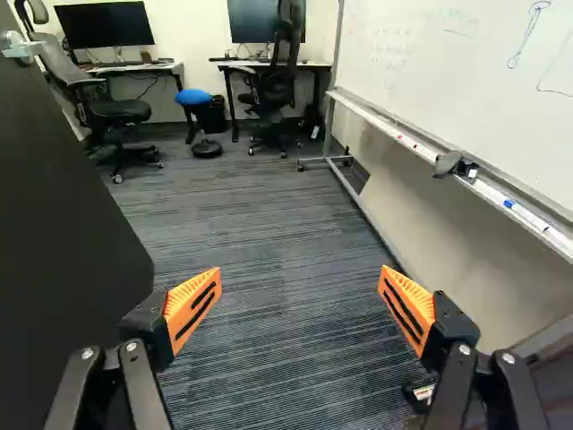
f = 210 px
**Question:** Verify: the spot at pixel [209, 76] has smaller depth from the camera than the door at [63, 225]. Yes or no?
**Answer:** No.

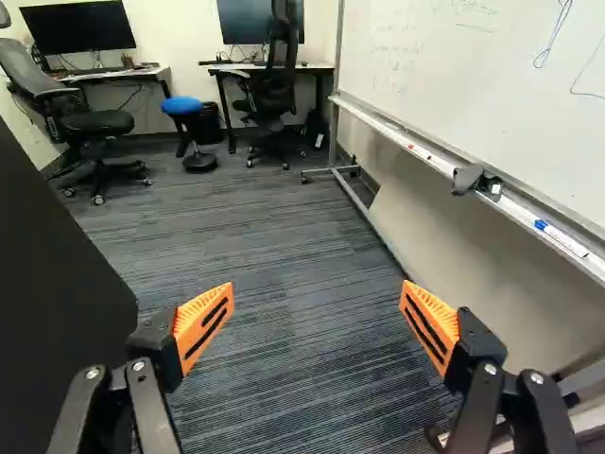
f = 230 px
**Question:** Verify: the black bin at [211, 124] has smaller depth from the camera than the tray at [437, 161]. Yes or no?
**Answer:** No.

